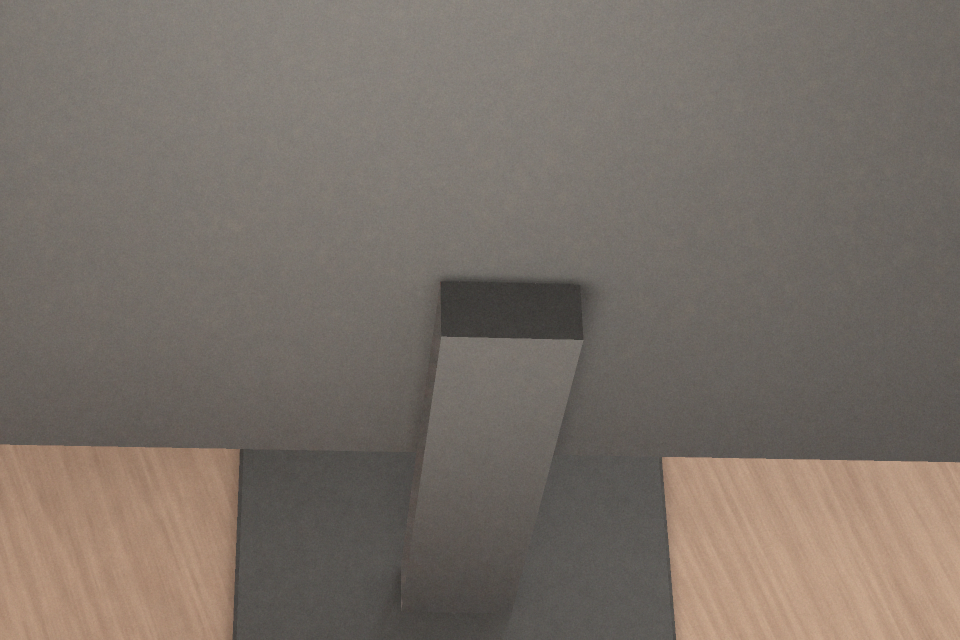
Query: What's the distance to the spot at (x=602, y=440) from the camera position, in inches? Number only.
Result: 36.4
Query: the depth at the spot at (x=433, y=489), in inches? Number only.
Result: 35.5
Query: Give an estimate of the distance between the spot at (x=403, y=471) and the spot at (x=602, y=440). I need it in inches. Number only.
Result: 6.6
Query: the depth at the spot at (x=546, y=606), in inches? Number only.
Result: 40.5
